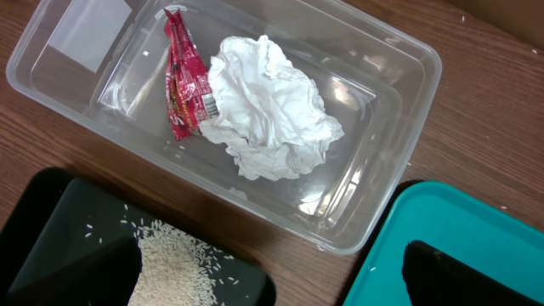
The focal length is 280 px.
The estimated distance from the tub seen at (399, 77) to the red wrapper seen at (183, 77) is 23.4 cm.
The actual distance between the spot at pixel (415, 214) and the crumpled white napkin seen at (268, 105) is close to 20.8 cm.
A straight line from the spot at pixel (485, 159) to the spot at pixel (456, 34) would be 15.9 cm long.
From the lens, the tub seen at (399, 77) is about 29.5 cm away.
